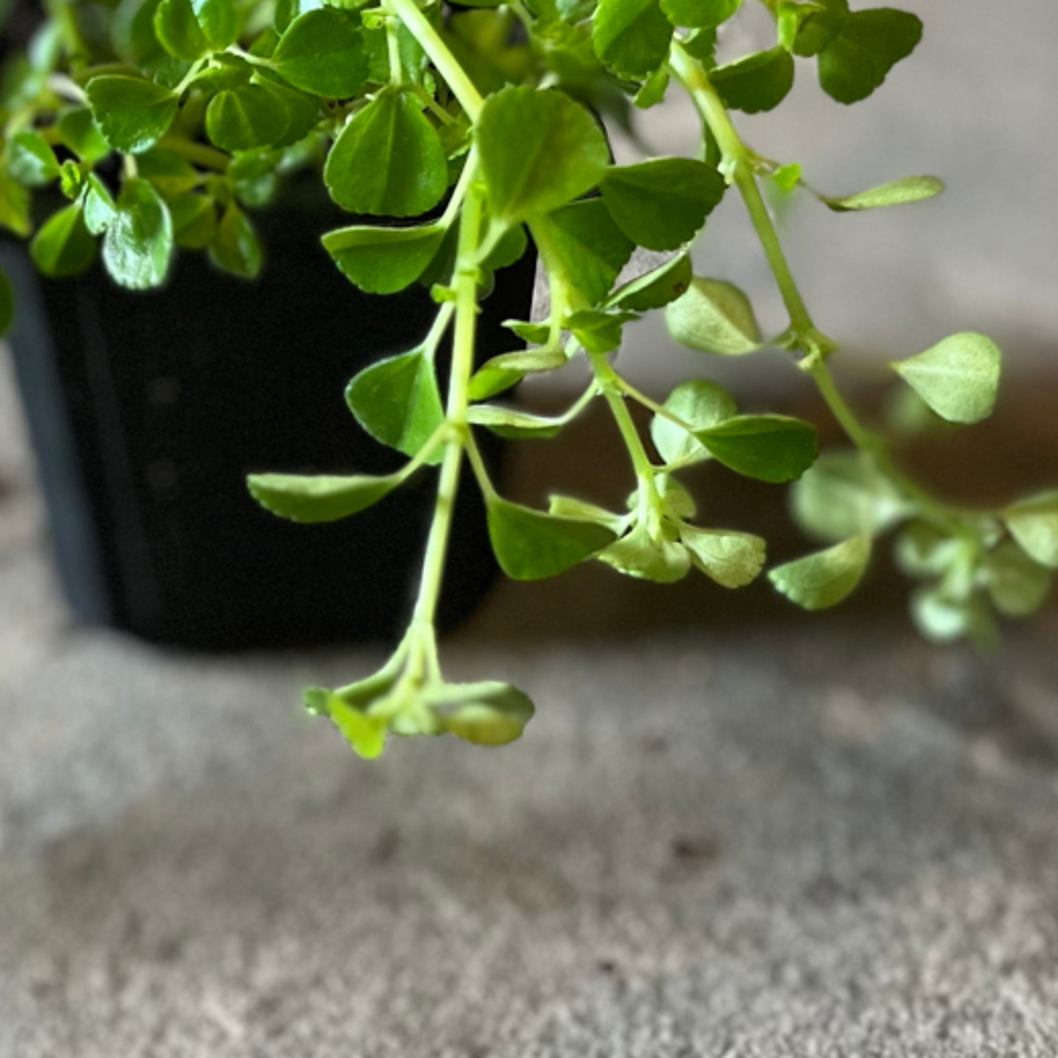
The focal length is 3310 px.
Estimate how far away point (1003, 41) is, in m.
0.606
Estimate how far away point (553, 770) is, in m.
0.454
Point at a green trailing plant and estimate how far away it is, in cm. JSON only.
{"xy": [201, 111], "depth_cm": 42.0}
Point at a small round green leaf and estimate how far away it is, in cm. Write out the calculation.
Position in the image: (320, 494)
Opposite edges: (252, 496), (395, 490)
Apparent size = √((395 - 252)² + (496 - 490)²) = 143 px
Actual size ≈ 1.5 cm
Depth = focal length · actual size / apparent size = 3310 · 1.5 / 143 = 34.7 cm
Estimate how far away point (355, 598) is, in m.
0.467
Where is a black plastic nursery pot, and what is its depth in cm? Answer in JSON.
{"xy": [215, 424], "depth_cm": 44.5}
